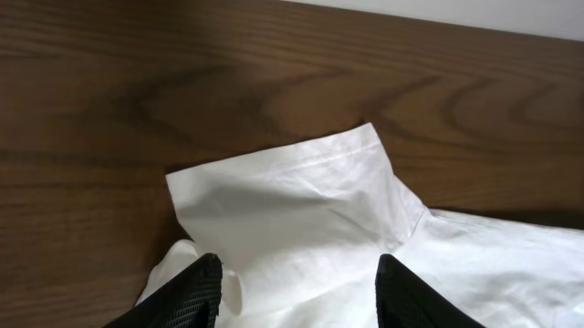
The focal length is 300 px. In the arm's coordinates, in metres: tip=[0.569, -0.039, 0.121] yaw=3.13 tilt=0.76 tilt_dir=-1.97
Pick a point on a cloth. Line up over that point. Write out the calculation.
Cloth: pixel (303, 208)
Going straight down, the gripper lands at: (235, 251)
Offset right in the picture ≈ 0.054 m
Offset up in the picture ≈ 0.032 m
Picture right, in the arm's axes = (cos(yaw), sin(yaw)) = (cos(3.13), sin(3.13)) = (-1.000, 0.012)
Picture up, in the arm's axes = (-sin(yaw), cos(yaw)) = (-0.012, -1.000)
Move = offset right × picture right + offset up × picture up = 0.054 × (-1.000, 0.012) + 0.032 × (-0.012, -1.000) = (-0.054, -0.031) m
Goal = tip + move = (0.569, -0.039) + (-0.054, -0.031) = (0.515, -0.070) m
Length of the move = √((-0.054)² + (-0.031)²) = 0.062 m
Lined up to begin with (within 0.02 m)? 0.062 ≥ 0.02, so no
